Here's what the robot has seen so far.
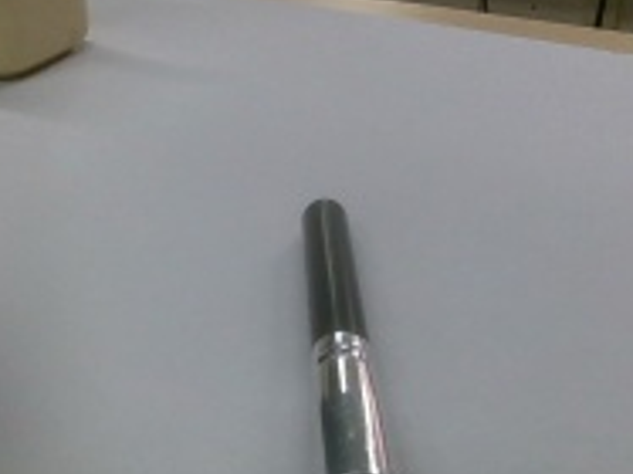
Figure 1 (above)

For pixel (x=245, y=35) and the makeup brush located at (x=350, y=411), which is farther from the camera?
Pixel (x=245, y=35).
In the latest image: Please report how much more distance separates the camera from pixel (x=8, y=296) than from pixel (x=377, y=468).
Approximately 0.073 m.
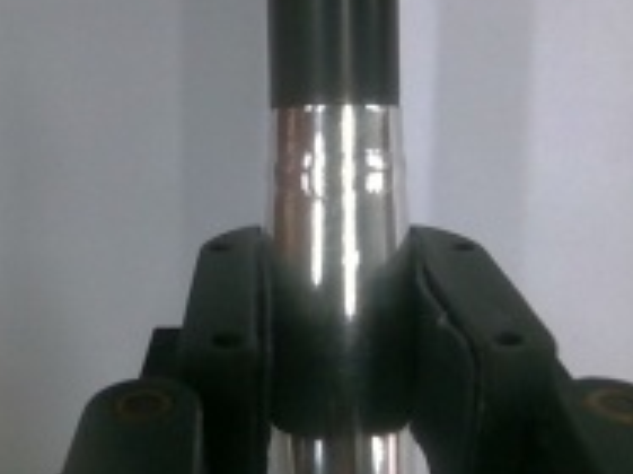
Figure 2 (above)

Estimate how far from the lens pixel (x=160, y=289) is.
Approximately 0.155 m.
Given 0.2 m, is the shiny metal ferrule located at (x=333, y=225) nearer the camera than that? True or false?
True.
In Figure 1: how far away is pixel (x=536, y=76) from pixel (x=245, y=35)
Approximately 0.176 m.
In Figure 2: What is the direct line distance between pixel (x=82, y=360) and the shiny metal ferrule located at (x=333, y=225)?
Approximately 0.094 m.
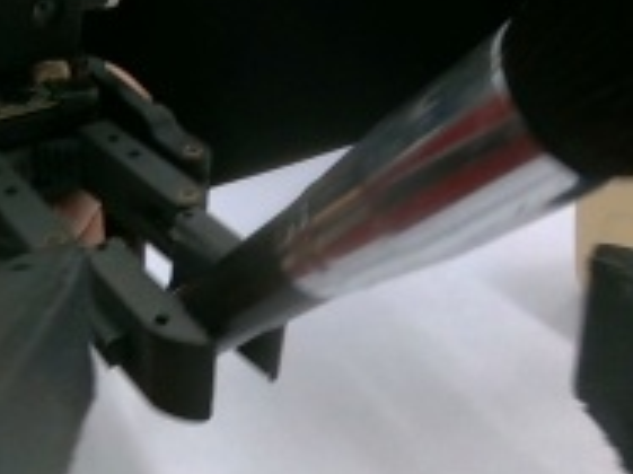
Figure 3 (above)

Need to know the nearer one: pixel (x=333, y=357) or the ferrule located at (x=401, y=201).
The ferrule located at (x=401, y=201).
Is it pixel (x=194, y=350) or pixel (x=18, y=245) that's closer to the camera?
Pixel (x=194, y=350).
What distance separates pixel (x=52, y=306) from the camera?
Approximately 0.083 m.
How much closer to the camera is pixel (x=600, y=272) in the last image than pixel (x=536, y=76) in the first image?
0.300 m.
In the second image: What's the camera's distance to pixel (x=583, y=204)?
Approximately 0.161 m.
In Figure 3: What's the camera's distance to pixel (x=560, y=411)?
Approximately 0.293 m.
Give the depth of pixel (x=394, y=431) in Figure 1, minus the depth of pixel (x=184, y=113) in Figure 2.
0.046 m.
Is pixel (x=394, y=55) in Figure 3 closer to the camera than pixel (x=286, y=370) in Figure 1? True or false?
False.
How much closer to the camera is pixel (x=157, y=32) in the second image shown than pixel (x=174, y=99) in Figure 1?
0.227 m.
